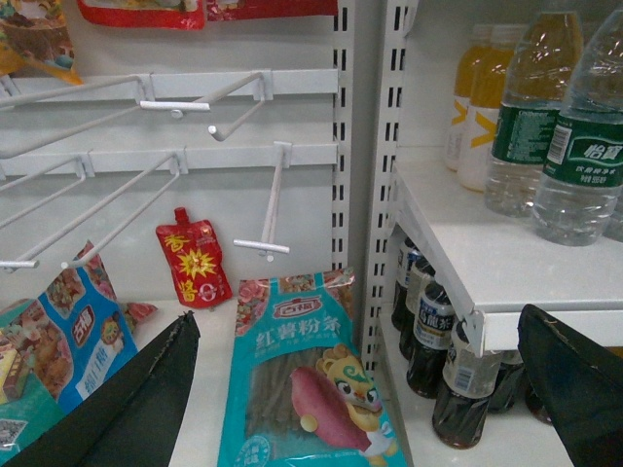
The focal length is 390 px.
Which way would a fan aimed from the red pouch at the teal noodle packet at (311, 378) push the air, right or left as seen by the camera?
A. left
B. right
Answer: B
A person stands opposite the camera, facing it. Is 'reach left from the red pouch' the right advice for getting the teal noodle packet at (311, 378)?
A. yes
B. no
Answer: A
